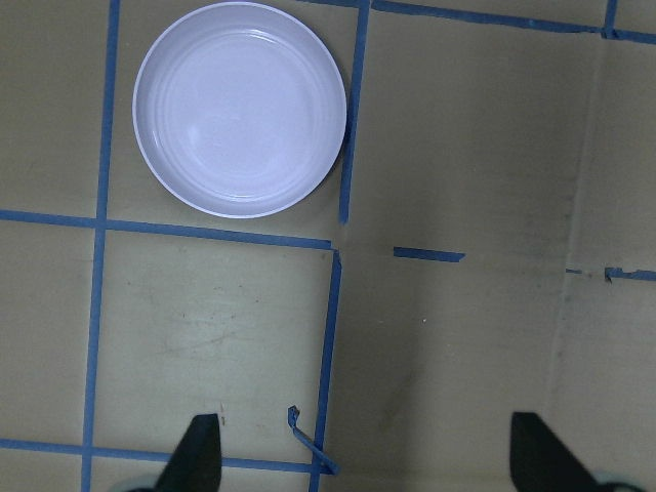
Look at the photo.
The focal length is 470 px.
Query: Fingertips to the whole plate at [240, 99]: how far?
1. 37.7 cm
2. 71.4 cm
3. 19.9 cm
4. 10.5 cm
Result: 1. 37.7 cm
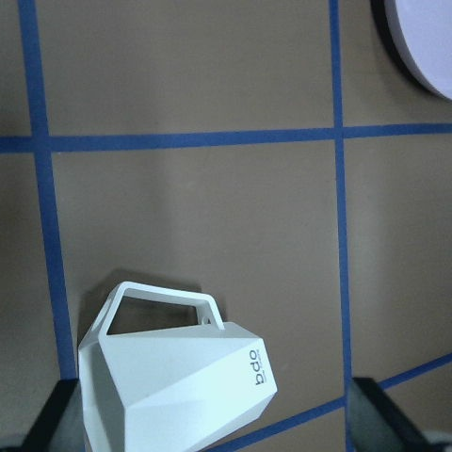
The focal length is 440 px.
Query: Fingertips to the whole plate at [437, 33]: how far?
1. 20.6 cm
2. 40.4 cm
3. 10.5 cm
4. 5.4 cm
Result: 2. 40.4 cm
